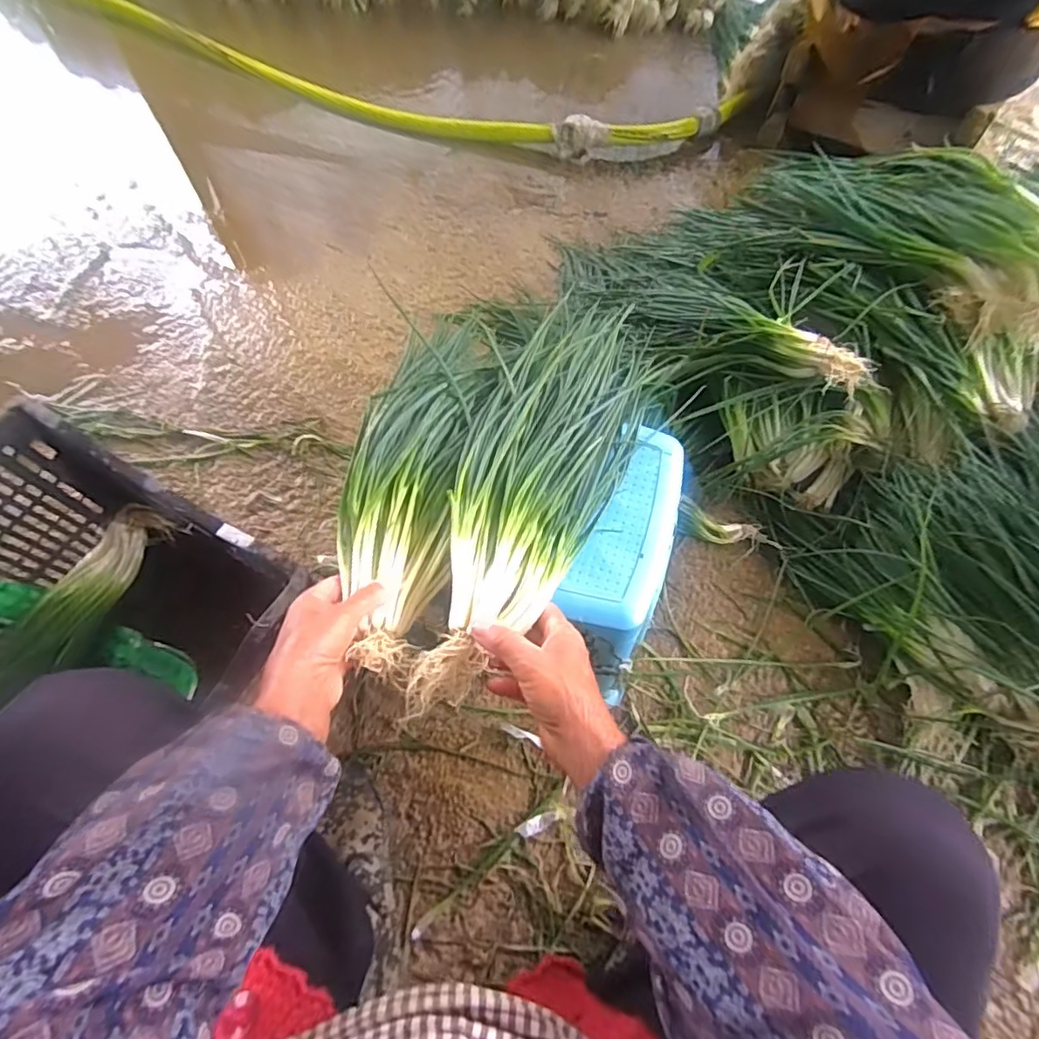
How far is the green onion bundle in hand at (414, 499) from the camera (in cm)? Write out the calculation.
Endpoints: (441, 324), (365, 668)
Real size ≈ 31.9 cm
Apparent size = sqrt((441 - 365)^2 + (668 - 324)^2) = 352 px
Focal length ≈ 560 px
Distance = focal length * real size / apparent size = 560 * 31.9 / 352 = 50.8 cm
